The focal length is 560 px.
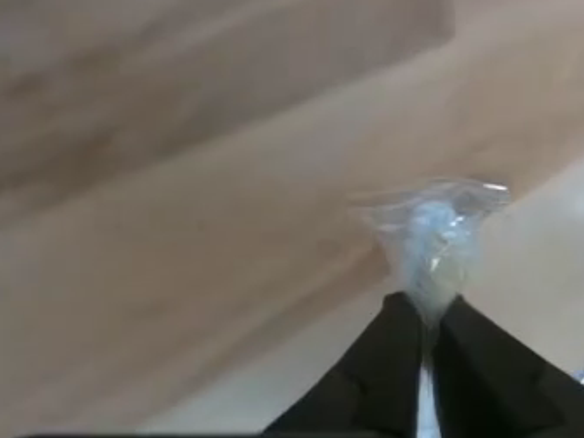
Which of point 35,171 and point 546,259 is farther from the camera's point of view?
point 546,259

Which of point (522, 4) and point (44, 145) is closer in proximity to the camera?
point (44, 145)

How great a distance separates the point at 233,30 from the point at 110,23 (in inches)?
0.75

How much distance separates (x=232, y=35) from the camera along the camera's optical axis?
0.10m

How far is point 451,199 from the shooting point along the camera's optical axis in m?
0.13

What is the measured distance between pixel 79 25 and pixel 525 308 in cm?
13.0

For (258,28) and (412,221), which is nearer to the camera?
(258,28)

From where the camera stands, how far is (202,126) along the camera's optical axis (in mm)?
98

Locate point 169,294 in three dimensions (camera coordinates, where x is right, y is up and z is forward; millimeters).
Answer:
(-21, -13, 104)

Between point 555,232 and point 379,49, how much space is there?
3.13 inches

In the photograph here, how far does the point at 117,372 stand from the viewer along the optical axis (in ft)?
0.34

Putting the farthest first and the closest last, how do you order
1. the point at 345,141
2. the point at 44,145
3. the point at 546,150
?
the point at 546,150
the point at 345,141
the point at 44,145

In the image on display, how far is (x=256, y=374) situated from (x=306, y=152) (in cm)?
4.6

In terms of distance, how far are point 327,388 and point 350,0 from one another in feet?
0.23

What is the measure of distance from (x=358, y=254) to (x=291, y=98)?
37 millimetres

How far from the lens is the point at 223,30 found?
0.10m

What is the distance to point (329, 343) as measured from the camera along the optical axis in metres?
0.12

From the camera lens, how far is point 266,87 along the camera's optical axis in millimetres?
102

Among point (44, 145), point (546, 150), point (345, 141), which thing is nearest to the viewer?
point (44, 145)

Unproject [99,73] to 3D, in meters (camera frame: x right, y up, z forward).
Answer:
(-0.028, 0.022, 0.089)

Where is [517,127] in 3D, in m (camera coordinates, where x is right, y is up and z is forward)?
(0.056, 0.023, 0.132)

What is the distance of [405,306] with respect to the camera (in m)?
0.10

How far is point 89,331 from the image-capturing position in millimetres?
100
